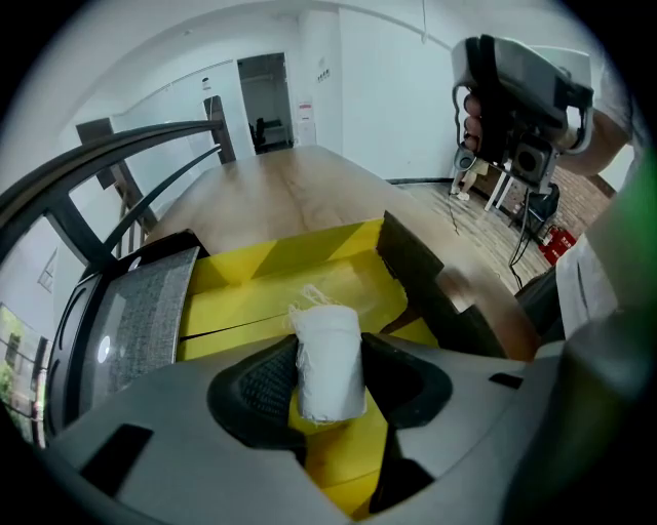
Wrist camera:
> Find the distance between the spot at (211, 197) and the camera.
34.7 centimeters
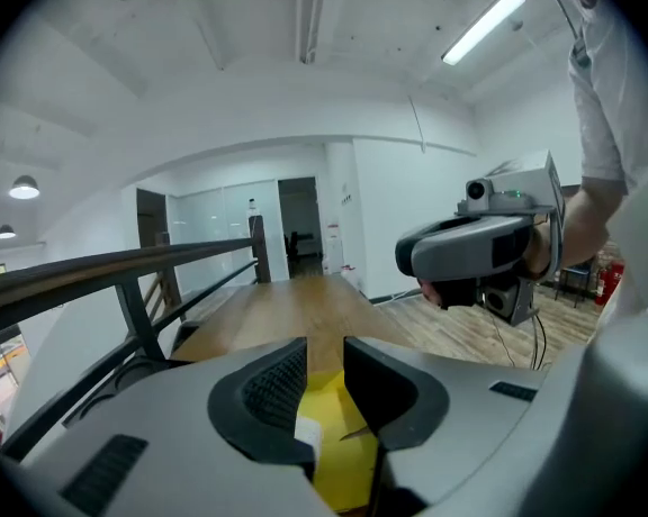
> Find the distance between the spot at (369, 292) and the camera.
239.7 centimeters
